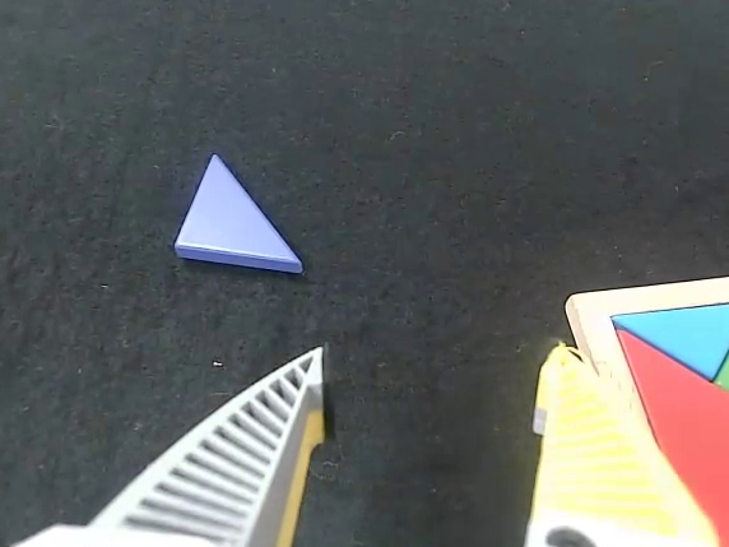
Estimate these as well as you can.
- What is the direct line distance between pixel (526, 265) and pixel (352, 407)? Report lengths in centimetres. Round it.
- ~8 centimetres.
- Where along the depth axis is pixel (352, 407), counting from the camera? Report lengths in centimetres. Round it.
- ~18 centimetres.
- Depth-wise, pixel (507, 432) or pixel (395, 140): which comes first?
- Pixel (507, 432).
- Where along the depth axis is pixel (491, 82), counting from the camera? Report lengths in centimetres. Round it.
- ~25 centimetres.
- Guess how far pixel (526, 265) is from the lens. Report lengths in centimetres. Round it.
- ~20 centimetres.
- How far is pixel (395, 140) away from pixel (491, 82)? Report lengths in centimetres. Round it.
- ~5 centimetres.
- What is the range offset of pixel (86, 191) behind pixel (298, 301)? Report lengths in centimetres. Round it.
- ~3 centimetres.
